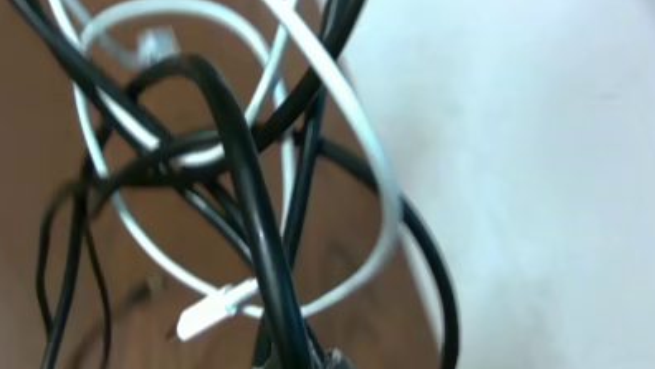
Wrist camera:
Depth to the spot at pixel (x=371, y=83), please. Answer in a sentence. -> It's 72.4 cm away.
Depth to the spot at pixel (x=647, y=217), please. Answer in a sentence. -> It's 43.5 cm away.
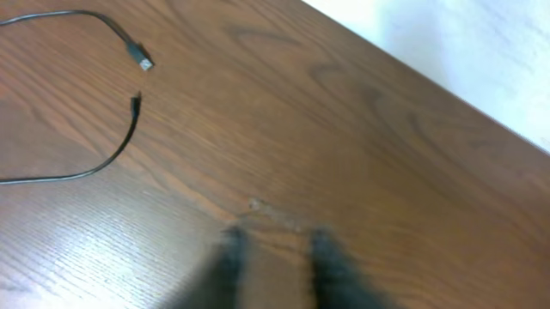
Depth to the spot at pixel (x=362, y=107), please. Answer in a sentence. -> It's 42.6 cm away.
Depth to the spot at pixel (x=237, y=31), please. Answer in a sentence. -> It's 41.5 cm away.
